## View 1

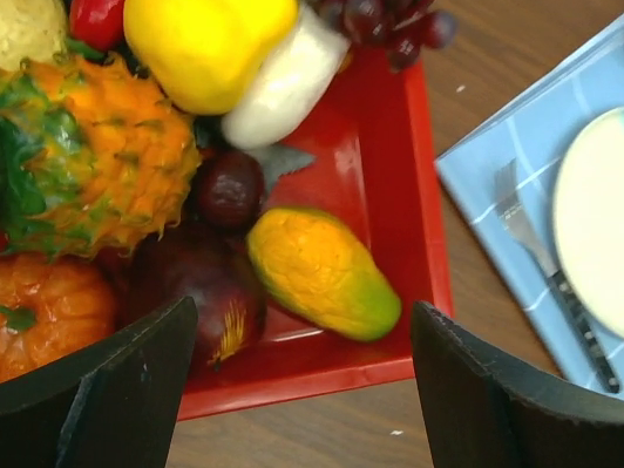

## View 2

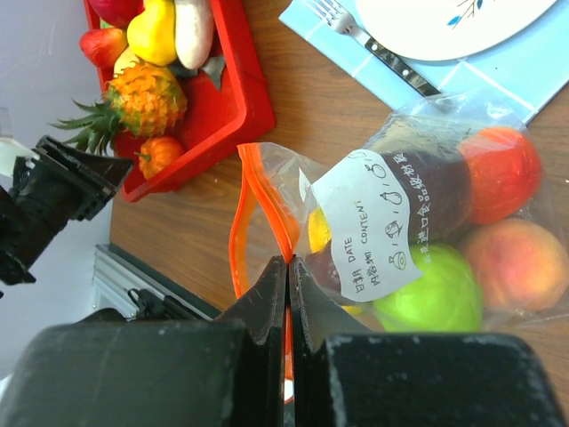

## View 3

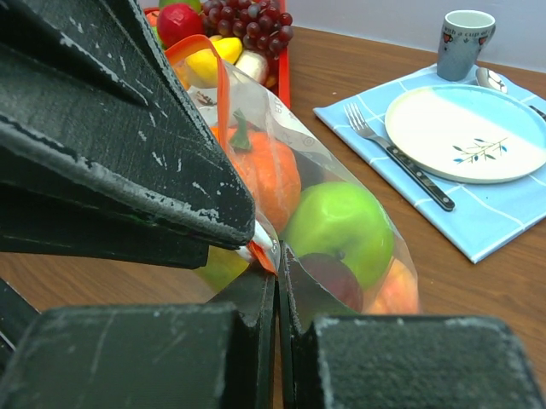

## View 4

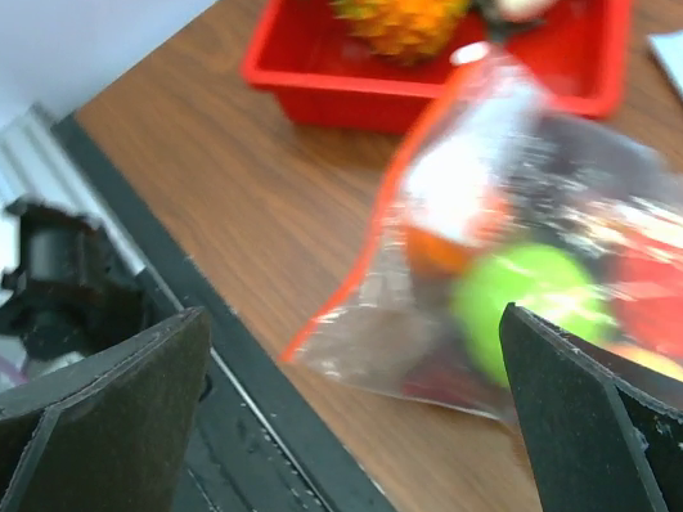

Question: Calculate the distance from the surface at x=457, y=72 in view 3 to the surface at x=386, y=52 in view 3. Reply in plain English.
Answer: Roughly 5.9 inches.

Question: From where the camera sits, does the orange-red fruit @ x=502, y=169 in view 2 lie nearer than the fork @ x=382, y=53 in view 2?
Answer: yes

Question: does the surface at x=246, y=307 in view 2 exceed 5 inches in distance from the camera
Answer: no

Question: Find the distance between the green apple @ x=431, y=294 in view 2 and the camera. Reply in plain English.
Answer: I'd say 8.7 inches.

